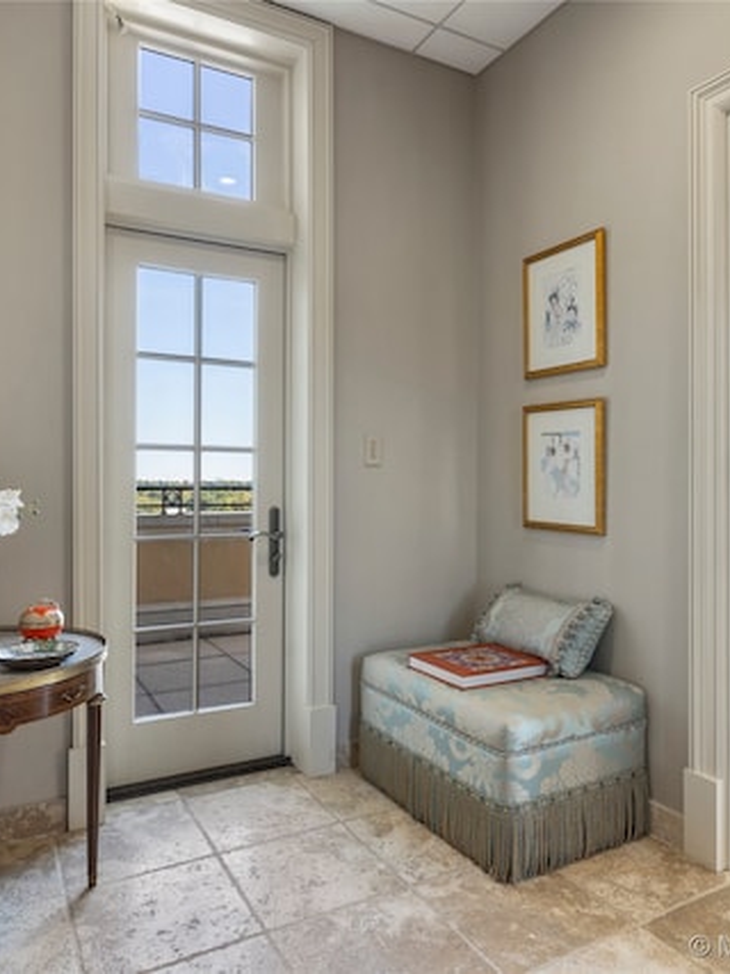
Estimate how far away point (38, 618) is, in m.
1.858
